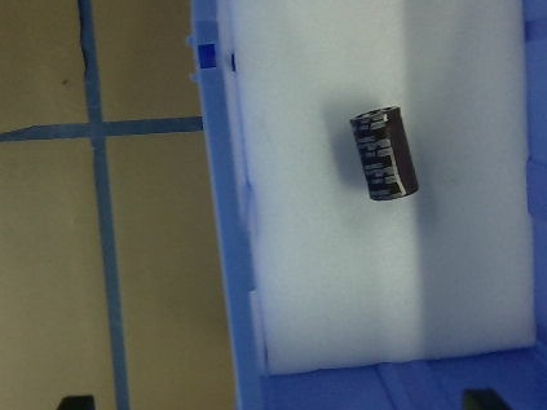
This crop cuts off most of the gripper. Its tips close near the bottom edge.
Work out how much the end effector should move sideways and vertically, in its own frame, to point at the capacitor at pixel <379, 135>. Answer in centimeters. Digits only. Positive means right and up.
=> [7.7, 6.9]
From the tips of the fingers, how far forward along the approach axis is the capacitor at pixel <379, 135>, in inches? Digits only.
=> 8.1
